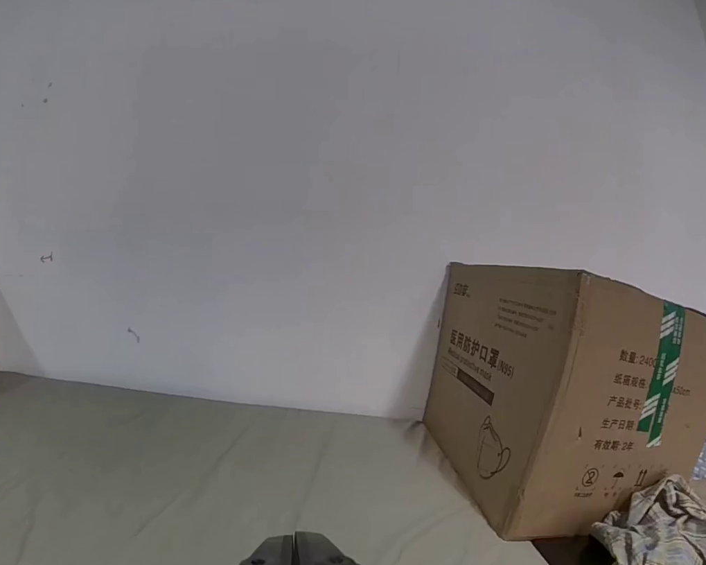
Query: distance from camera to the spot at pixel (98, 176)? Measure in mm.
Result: 1015 mm
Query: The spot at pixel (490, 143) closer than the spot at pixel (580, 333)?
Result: no
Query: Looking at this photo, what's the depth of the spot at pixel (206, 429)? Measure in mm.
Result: 852 mm
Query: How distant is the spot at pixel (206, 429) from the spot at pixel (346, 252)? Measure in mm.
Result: 609 mm
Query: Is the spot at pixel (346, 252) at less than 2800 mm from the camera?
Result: yes
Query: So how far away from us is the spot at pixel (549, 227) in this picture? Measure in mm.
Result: 1196 mm
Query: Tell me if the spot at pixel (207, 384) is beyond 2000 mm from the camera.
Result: no
